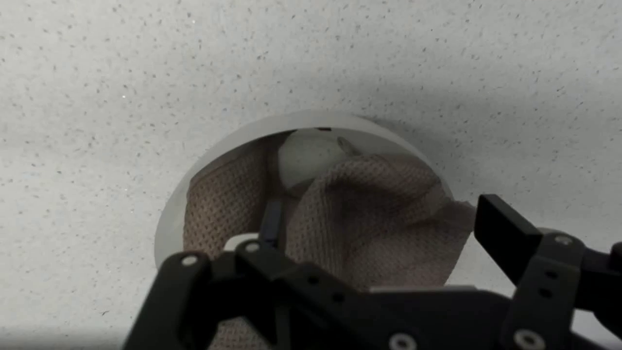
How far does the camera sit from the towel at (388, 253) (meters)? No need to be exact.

~0.25 m

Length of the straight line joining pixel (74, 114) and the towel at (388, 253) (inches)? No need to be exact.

~10 in

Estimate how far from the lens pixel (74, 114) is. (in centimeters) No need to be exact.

~26 cm

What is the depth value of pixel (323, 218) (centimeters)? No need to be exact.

~23 cm

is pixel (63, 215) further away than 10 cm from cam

yes

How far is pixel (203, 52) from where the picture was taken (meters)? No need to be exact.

~0.25 m

